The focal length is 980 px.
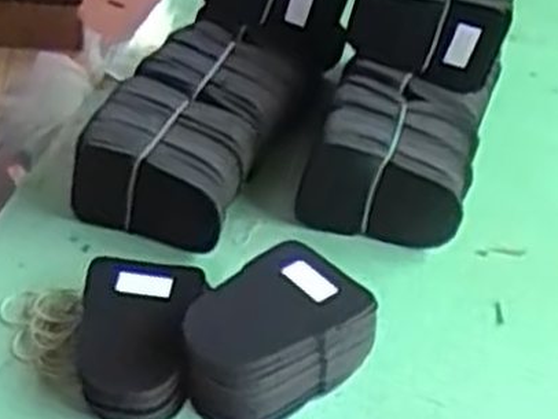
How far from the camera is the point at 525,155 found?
41.70 inches

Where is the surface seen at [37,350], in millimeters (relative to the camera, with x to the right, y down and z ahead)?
(-183, 107, 731)

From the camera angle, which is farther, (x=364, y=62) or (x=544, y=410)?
(x=364, y=62)

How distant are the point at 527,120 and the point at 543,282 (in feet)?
0.931

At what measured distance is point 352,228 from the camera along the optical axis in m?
0.875

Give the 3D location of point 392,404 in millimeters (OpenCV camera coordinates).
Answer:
(85, 147, 741)

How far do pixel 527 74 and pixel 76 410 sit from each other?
66.3cm

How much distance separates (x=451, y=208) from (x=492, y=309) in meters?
0.092

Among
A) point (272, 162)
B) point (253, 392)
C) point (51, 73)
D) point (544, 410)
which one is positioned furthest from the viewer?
point (51, 73)

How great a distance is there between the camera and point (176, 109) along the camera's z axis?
0.854 meters

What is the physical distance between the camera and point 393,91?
910 mm

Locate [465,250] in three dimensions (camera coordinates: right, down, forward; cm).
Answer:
(16.2, 3.6, 87.0)

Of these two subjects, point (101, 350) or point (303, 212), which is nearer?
point (101, 350)

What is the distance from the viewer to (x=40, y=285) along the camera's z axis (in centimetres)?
78.6

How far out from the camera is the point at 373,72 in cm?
91.5

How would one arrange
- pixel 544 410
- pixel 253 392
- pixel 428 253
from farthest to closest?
pixel 428 253 > pixel 544 410 > pixel 253 392

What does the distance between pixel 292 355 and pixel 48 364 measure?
0.612 ft

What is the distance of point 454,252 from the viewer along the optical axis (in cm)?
86.4

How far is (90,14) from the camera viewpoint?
8.594ft

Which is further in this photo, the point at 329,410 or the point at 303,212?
the point at 303,212

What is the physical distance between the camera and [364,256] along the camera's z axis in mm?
859

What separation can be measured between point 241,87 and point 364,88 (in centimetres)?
11.4

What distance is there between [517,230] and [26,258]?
0.455 m
